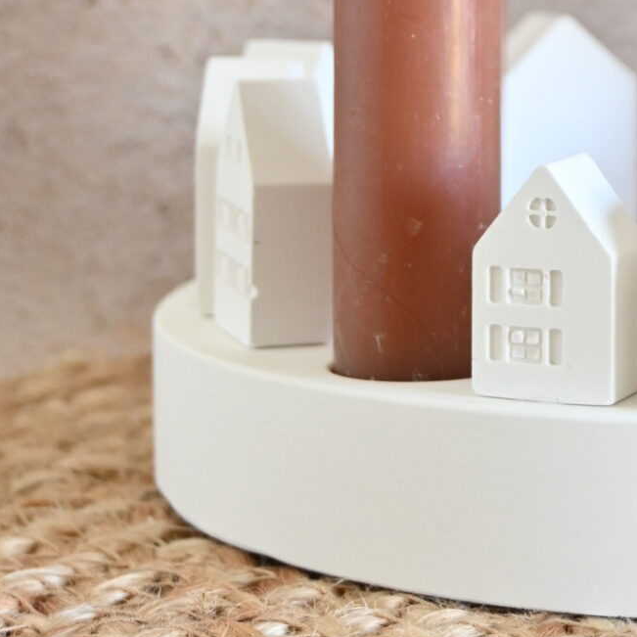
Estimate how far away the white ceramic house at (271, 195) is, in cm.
52.6
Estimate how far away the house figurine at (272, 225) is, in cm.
49.7
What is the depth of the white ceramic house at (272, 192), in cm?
49.7
